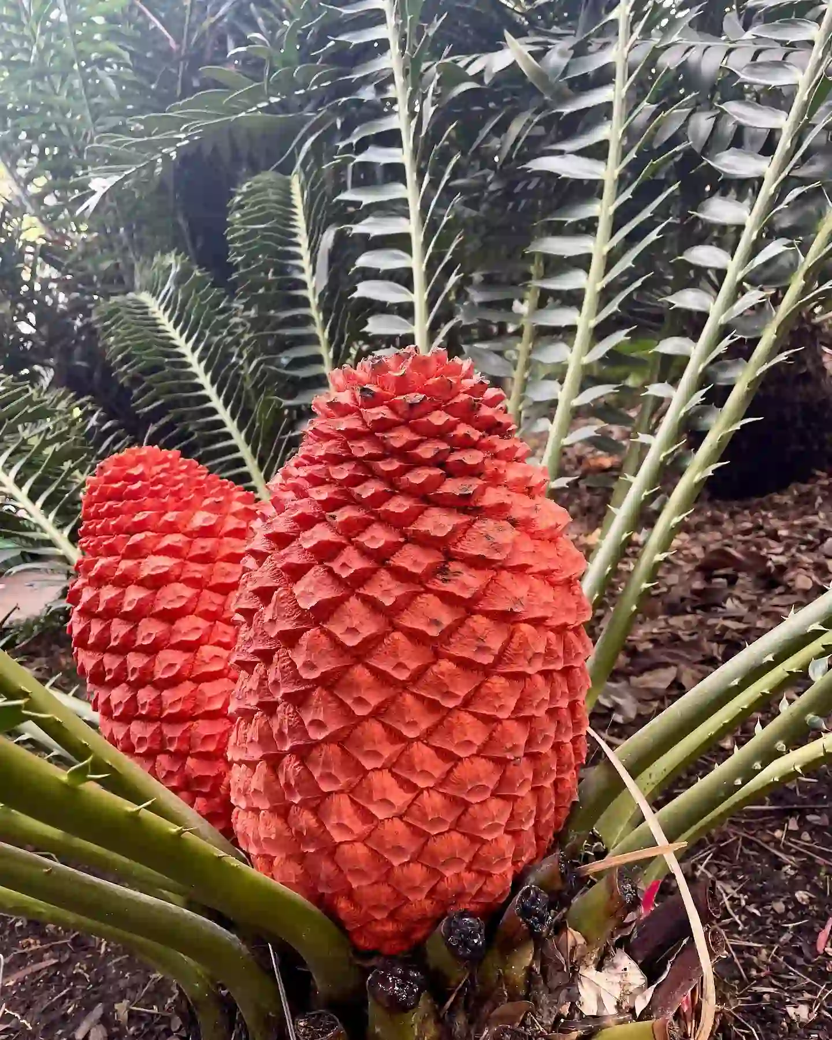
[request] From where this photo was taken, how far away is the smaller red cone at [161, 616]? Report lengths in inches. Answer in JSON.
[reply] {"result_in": 29.5}
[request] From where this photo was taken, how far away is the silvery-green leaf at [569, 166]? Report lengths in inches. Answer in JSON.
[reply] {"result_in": 37.6}
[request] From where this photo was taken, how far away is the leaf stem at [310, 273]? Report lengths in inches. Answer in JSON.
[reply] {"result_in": 43.0}
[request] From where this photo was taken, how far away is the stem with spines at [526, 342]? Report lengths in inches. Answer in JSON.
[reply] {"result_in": 40.4}
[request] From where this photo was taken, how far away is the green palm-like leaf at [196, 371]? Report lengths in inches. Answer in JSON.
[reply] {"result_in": 42.3}
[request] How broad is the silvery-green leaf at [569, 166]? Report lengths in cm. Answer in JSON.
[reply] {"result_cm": 1.8}
